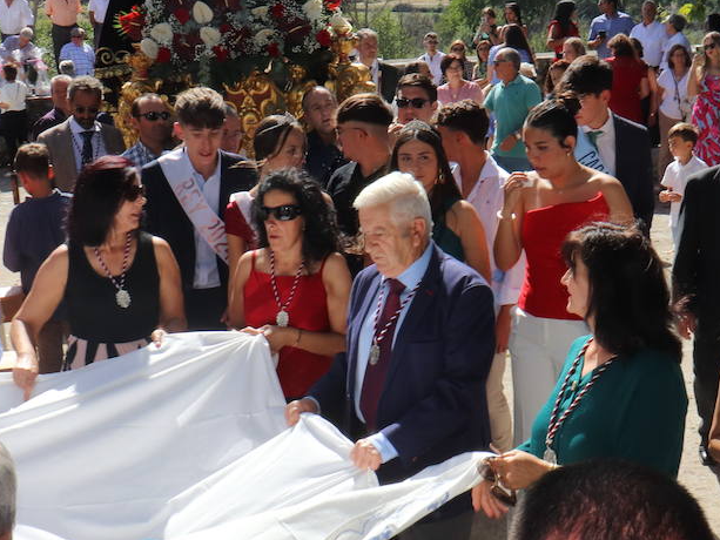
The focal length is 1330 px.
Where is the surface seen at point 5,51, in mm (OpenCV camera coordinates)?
(-5286, -3257, 19981)

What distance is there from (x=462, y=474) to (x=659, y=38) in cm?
1428

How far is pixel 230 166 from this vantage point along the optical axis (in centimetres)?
708

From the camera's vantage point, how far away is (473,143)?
7151 mm

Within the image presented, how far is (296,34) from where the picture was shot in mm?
9906

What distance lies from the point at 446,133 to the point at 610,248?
3060 millimetres

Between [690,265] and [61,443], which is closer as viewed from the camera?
[61,443]

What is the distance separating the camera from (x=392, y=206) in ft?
15.6

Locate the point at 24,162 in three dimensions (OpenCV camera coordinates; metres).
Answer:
(-1.96, -0.63, 7.80)

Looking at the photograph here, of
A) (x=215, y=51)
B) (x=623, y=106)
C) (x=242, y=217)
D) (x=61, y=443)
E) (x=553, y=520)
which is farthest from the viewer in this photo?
(x=623, y=106)

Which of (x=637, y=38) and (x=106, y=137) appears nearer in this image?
(x=106, y=137)

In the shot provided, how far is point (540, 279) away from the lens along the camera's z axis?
6399mm

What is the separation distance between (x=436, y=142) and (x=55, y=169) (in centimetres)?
472

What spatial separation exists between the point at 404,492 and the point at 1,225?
12.0 metres

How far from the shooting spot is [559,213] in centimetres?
637

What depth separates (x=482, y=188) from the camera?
23.9 feet

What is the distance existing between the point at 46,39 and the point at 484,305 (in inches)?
1256

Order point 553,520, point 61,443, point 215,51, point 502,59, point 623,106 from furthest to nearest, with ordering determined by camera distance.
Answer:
point 623,106, point 502,59, point 215,51, point 61,443, point 553,520

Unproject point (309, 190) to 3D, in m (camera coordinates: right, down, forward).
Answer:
(-0.21, -0.33, 5.63)

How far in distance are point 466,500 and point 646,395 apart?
0.97 metres

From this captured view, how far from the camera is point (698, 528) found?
1918 millimetres

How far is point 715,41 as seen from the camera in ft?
42.8

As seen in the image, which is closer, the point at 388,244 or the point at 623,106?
the point at 388,244
